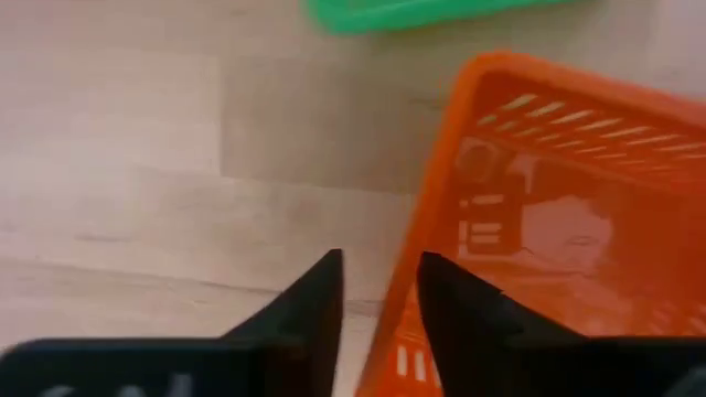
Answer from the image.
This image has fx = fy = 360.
Compute the depth of the spot at pixel <334, 368> in camera coordinates. (Unit: mm) Digits only. 87
The spot at pixel <642, 71> is how far from the camera? (Unit: mm) Digits only. 133
Any idea how far the spot at pixel <174, 82> is from the orange basket at <574, 221>? (Unit: mm) Digits only. 168
Give the depth of the spot at pixel <434, 346> relative to the camera. (Unit: mm) Digits only. 90
How far away does the orange basket at <574, 221> sit from the point where this was shot? (Unit: mm) Digits only. 140
Taking 190 mm as the threshold, is the spot at pixel <348, 114> beyond it from the camera? (Y/N) N.
distance from camera to the spot at pixel <566, 35>? (Unit: mm) Digits only. 132
